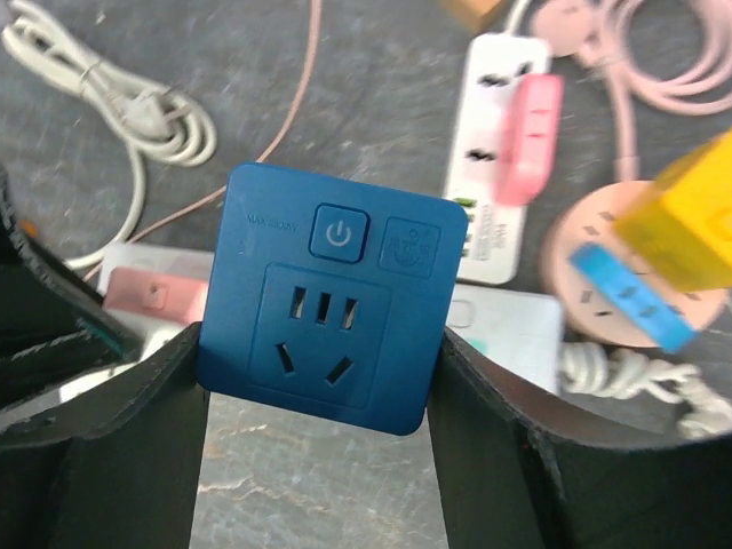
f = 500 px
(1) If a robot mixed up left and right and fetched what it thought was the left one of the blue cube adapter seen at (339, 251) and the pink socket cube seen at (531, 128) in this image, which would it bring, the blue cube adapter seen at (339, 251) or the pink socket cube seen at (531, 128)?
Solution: the pink socket cube
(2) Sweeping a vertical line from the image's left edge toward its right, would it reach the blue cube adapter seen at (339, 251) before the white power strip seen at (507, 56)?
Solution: yes
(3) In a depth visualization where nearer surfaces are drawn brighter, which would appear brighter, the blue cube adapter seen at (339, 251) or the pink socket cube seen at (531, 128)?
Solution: the blue cube adapter
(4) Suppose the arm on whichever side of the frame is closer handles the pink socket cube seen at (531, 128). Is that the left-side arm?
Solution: no
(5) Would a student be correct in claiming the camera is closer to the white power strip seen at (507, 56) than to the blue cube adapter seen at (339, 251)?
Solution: no
